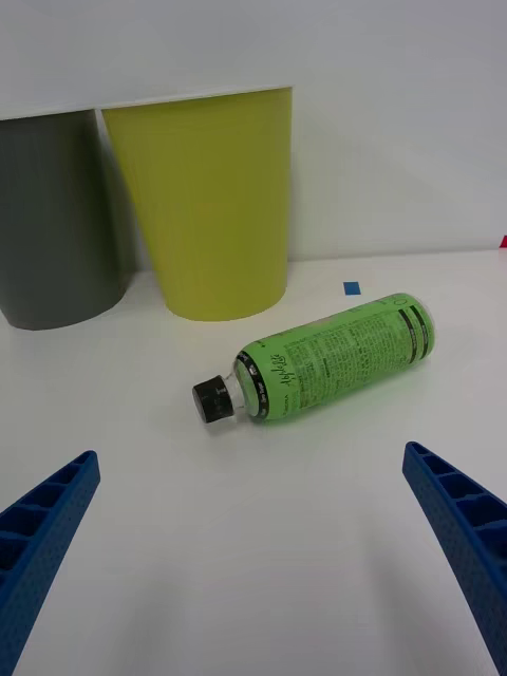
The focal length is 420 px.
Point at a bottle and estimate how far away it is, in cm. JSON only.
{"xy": [290, 372], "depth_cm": 30.2}
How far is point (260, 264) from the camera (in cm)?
46.3
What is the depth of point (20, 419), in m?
0.36
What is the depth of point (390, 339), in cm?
33.2
